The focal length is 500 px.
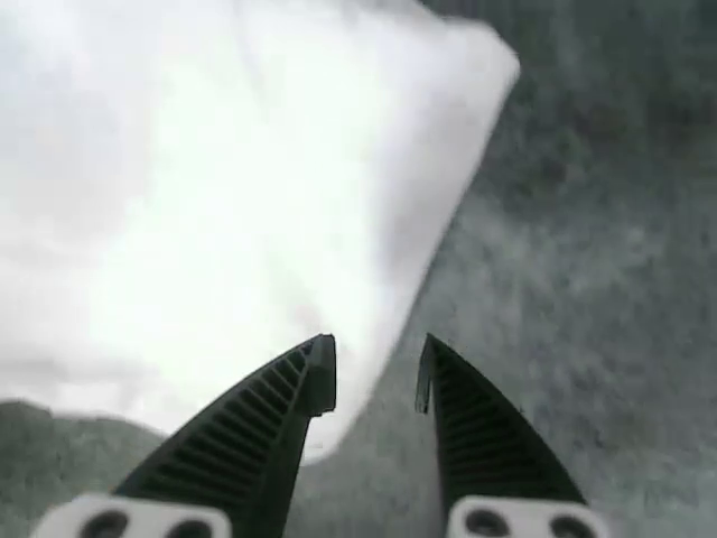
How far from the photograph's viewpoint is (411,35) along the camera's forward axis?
0.446 feet

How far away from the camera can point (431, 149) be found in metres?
0.15

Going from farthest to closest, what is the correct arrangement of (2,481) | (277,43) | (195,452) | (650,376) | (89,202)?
1. (2,481)
2. (650,376)
3. (89,202)
4. (277,43)
5. (195,452)

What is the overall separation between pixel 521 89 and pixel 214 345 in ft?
0.45

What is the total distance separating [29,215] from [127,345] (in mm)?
57

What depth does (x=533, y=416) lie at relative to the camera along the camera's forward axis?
20.4 cm

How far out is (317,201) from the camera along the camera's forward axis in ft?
0.53

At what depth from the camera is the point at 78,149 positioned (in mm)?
154

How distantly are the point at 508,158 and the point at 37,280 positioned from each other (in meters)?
0.17

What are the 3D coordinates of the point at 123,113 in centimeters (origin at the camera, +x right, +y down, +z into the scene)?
(-7.2, -4.6, 14.8)

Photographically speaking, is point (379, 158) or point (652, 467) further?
point (652, 467)

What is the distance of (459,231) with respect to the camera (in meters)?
0.16

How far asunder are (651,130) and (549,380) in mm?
96

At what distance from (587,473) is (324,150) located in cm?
17.7

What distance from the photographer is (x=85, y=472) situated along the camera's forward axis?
227mm

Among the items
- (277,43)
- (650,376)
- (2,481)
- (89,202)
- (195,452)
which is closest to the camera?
(195,452)

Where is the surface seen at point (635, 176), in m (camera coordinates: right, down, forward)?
(0.081, -0.028, 0.153)

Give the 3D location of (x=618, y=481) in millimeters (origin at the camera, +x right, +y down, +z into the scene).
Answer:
(109, 92, 221)

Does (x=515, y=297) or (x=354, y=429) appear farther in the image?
(x=354, y=429)

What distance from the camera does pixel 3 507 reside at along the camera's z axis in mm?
240

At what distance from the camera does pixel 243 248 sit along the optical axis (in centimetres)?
16.9

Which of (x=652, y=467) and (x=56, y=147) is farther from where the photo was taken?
(x=652, y=467)

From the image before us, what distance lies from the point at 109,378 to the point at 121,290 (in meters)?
0.04
